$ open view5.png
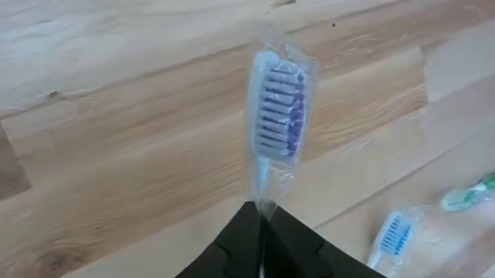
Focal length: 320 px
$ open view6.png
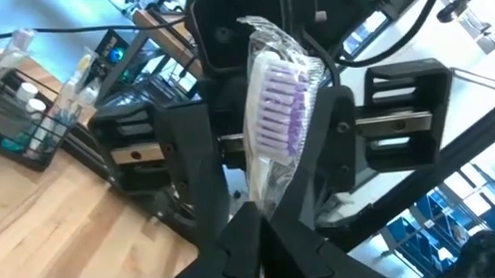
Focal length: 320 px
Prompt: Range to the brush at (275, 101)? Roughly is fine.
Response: 100 mm

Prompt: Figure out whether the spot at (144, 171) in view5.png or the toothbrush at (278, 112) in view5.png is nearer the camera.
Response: the toothbrush at (278, 112) in view5.png

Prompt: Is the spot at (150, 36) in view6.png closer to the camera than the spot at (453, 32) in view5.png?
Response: no

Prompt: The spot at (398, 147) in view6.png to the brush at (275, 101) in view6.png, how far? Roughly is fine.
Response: 117 mm

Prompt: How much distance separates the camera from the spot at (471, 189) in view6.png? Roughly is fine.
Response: 4417 mm

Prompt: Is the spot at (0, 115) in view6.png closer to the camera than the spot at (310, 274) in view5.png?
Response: no

